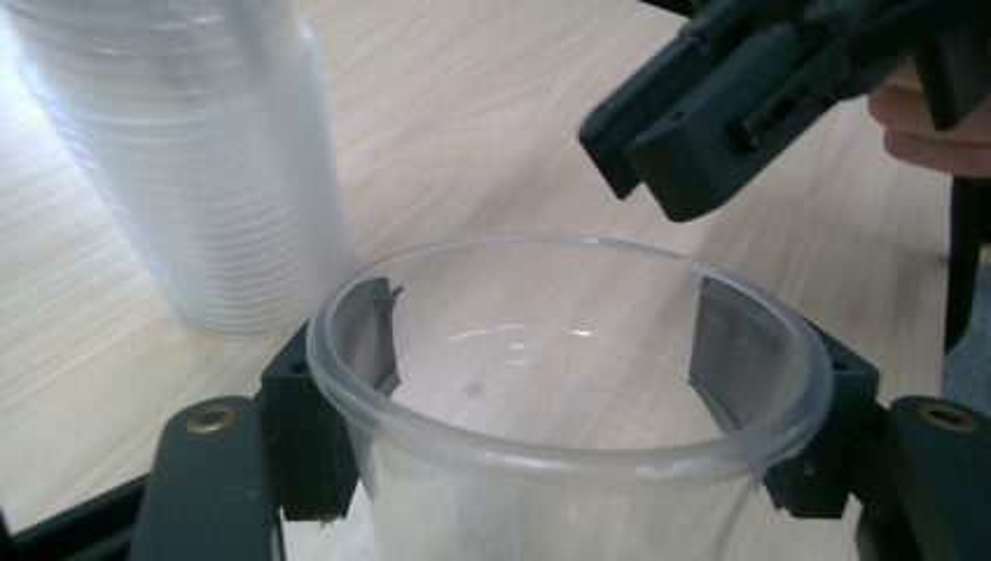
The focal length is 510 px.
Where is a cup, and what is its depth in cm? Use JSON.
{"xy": [573, 382], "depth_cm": 17.5}
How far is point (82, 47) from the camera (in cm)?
11.3
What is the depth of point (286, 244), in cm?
16.6
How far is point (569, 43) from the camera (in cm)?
37.7
